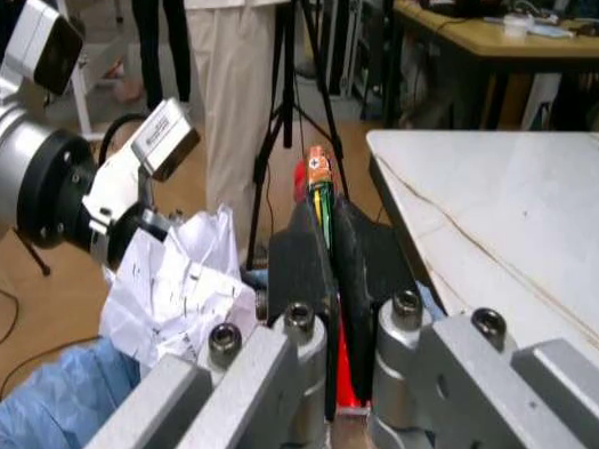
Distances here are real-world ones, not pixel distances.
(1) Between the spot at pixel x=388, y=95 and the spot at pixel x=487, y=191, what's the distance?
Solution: 74.4 inches
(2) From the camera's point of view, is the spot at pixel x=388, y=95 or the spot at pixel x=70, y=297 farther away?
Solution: The spot at pixel x=388, y=95
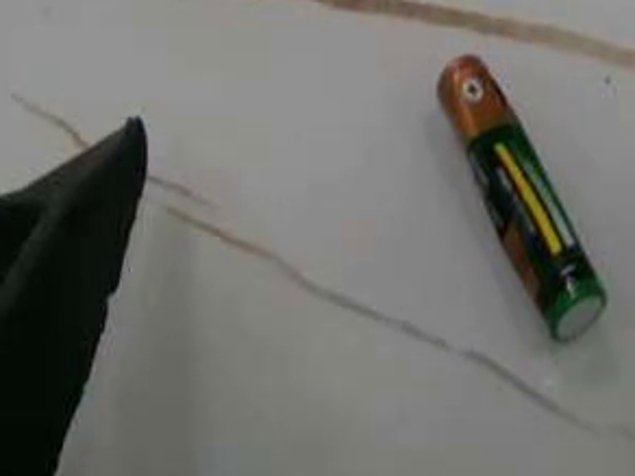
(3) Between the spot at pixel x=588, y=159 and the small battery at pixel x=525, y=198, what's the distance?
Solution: 0.9 inches
